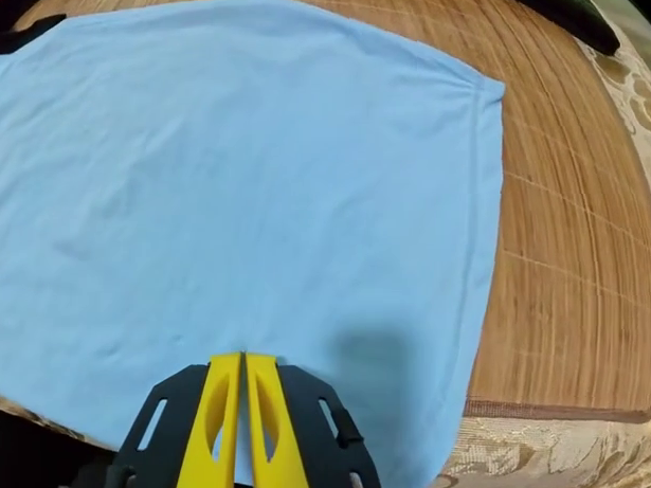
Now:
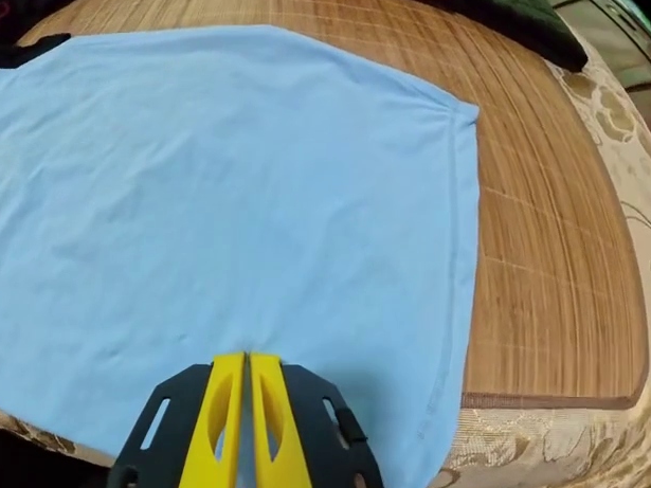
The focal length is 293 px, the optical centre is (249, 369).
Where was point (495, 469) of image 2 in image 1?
[496, 477]
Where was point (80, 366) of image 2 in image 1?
[84, 361]
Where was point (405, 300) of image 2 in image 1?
[413, 300]
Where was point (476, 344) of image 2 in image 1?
[488, 348]
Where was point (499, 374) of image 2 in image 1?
[509, 381]
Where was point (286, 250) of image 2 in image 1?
[286, 244]
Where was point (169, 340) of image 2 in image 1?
[167, 338]
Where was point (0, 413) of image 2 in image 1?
[13, 403]
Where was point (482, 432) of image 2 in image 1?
[484, 441]
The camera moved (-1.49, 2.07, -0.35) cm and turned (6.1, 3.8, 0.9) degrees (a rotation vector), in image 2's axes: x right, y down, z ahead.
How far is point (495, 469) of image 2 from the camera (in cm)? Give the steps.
Match in image 1: (496, 477)
Lens distortion: too large to triangulate
Estimated depth: about 19.5 cm
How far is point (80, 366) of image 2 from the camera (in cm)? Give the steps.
Match in image 1: (84, 361)
Lens distortion: too large to triangulate
Estimated depth: about 20.7 cm
